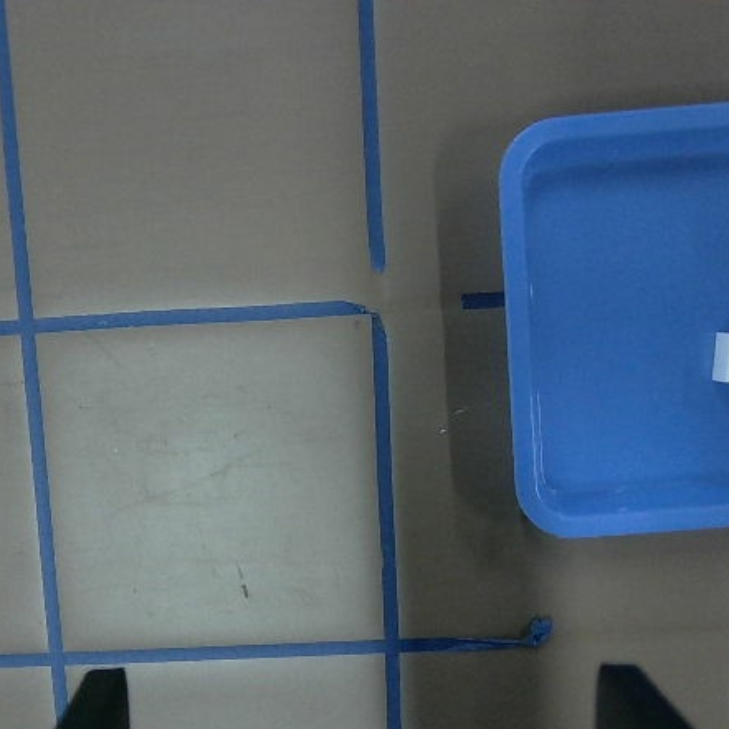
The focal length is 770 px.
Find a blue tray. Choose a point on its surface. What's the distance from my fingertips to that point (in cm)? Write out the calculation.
Where the fingertips would meet: at (366, 674), depth: about 16.0 cm
Blue tray: at (671, 227), depth: about 50.5 cm
Ahead = object depth - fingertip depth = 50.5 - 16.0 = 34.5 cm
Right of the fingertips: about 22.8 cm
Down from the fingertips: about -17.1 cm
Distance = sqrt(ahead^2 + right^2 + down^2) = sqrt(34.5^2 + 22.8^2 + (-17.1)^2) = 44.7 cm
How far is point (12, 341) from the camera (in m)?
0.526
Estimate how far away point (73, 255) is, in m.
0.518
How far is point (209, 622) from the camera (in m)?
0.545
